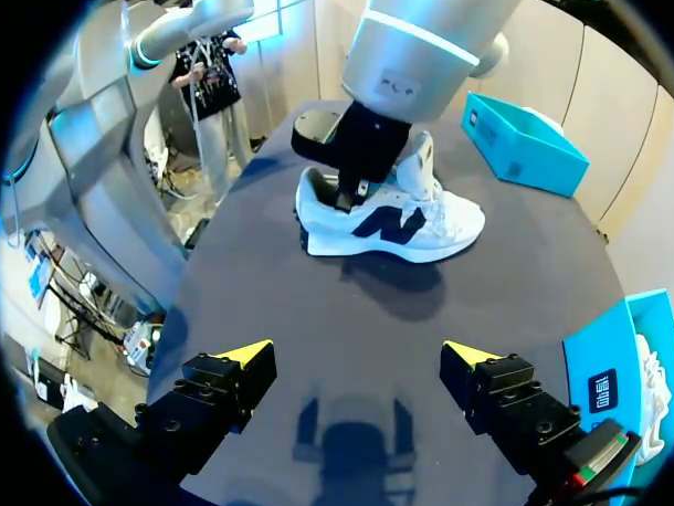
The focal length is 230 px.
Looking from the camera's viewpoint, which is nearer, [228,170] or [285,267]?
[285,267]

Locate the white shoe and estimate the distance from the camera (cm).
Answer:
(431, 221), 29.9 cm

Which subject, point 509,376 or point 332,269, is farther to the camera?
point 332,269

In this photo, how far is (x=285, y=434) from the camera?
0.202m

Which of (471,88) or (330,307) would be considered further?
(471,88)

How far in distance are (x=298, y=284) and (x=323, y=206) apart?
0.115m

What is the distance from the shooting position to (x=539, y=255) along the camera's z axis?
12.24 inches

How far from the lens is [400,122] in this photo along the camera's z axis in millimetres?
172

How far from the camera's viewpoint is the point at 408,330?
269mm

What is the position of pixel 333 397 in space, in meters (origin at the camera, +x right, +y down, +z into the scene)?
(-0.008, 0.164, 0.229)

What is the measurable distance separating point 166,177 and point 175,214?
0.531 m

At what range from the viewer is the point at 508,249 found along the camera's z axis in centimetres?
32.7

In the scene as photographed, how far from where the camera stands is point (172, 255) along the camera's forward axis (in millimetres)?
609

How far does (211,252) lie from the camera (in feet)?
1.242

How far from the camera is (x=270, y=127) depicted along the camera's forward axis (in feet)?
6.950

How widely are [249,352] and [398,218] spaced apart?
0.815ft

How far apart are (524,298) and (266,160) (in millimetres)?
634

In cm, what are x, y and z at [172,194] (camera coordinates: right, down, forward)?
(-177.1, -62.6, 198.5)
